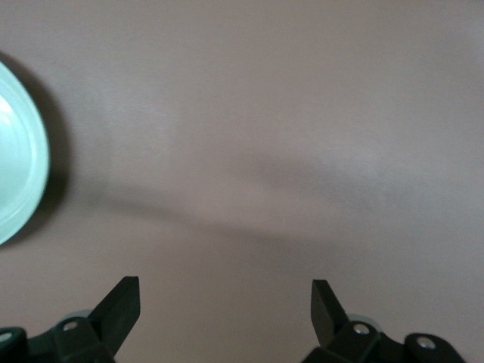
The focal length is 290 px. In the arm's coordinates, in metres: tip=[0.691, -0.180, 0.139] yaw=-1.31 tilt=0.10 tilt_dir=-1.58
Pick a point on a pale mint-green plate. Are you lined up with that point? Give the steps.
Pale mint-green plate: at (24, 147)
Spot straight below the gripper: (221, 229)
Offset right in the image: about -0.179 m
Offset up in the image: about 0.089 m
Image right, in the arm's axes = (cos(yaw), sin(yaw)) = (cos(-1.31), sin(-1.31)) = (0.258, -0.966)
Image up, in the arm's axes = (-sin(yaw), cos(yaw)) = (0.966, 0.258)
Move = offset right * image right + offset up * image up = -0.179 * (0.258, -0.966) + 0.089 * (0.966, 0.258) = (0.040, 0.196) m
Target = tip + move = (0.691, -0.180) + (0.040, 0.196) = (0.731, 0.016) m
Length of the move = sqrt(0.040^2 + 0.196^2) = 0.200 m
Lined up (within 0.02 m)? 0.200 >= 0.02, so no
